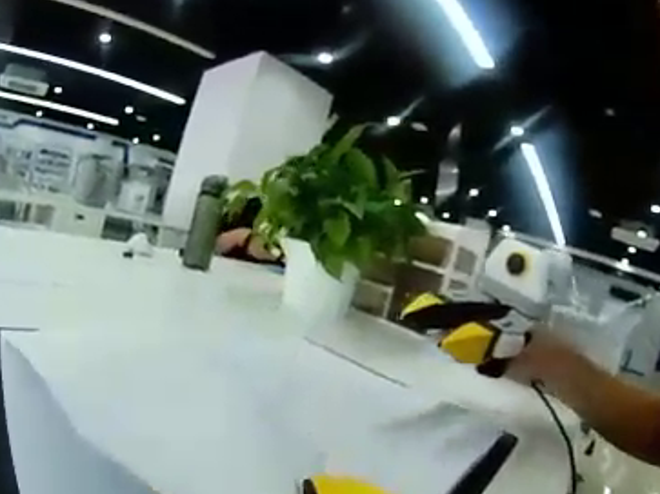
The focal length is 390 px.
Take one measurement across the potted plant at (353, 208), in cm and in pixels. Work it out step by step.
Actual span: about 27.7 cm
Endpoints: (284, 251), (408, 176)
Apparent span = sqrt((408 - 284)^2 + (251 - 176)^2) = 145 px
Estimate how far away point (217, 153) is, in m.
3.349
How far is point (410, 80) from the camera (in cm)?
327.7
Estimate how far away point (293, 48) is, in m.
3.226
